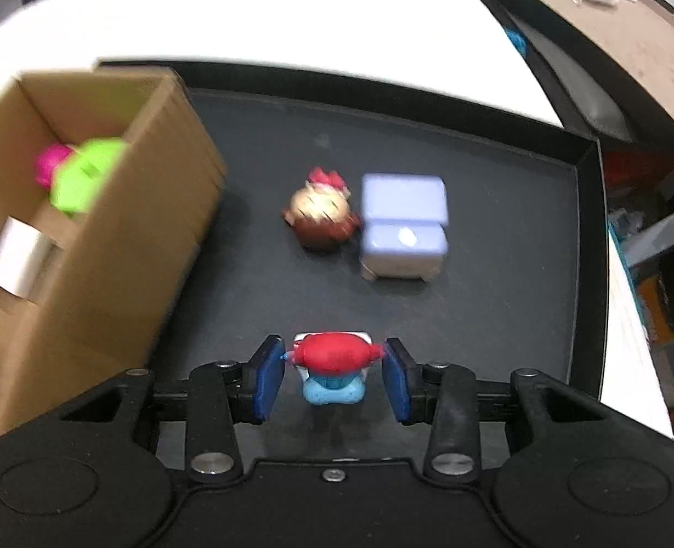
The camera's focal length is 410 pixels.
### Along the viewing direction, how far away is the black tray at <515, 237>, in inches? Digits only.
9.1

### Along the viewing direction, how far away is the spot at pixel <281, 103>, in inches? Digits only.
10.7

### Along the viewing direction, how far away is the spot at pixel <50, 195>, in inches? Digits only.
9.1

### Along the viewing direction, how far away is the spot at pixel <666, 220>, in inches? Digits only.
16.5

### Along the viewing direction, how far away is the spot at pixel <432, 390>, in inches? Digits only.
3.9

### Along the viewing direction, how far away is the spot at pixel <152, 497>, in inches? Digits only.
1.9

